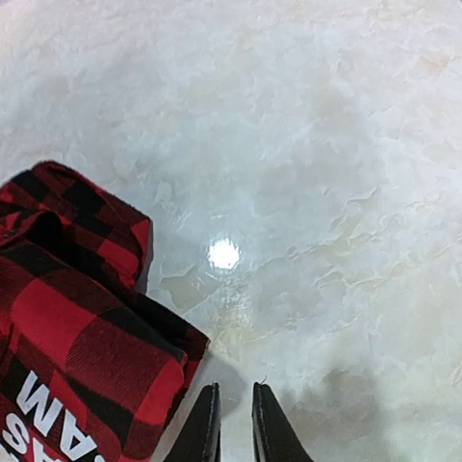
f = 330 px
(1) In a horizontally flipped print of this photo, which half, right or left, should you tell a friend to check for the white lettering near <42, 421>?
Options: left | right
Solution: right
(2) Would rotating the camera to the left push the white lettering near <42, 421> further from the centre of view?
Options: yes | no
Solution: no
